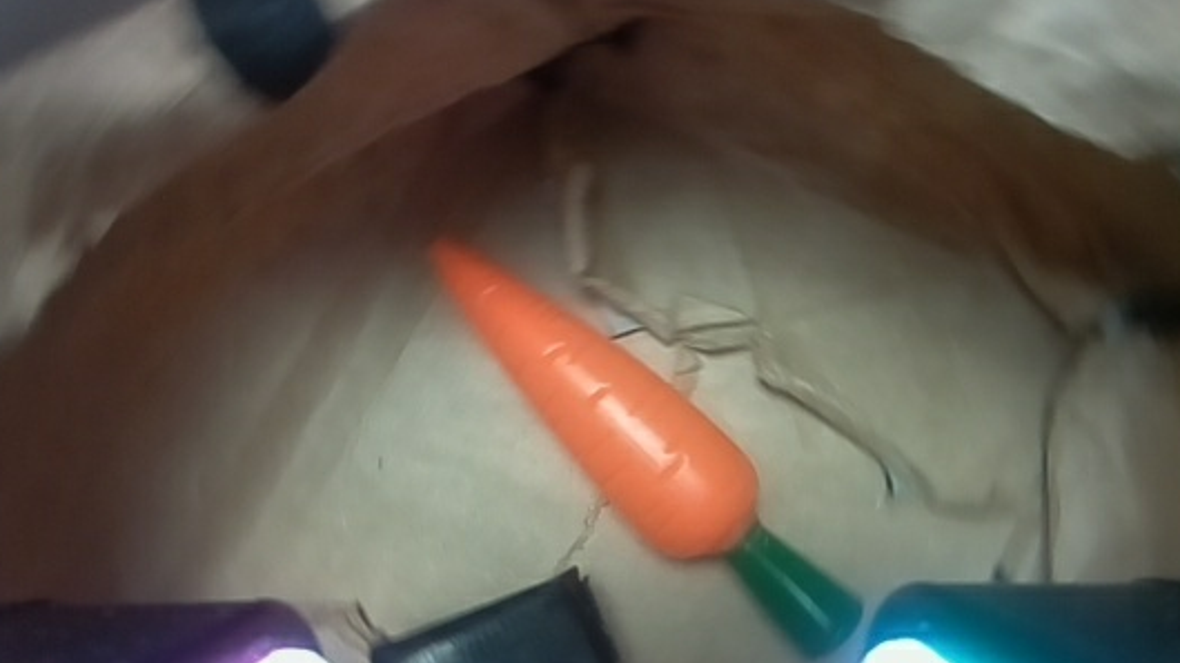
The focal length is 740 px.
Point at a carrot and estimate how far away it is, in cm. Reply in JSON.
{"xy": [664, 466], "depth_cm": 15.8}
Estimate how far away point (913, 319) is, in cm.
18.3
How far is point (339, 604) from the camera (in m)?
0.17
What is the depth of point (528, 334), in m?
0.18
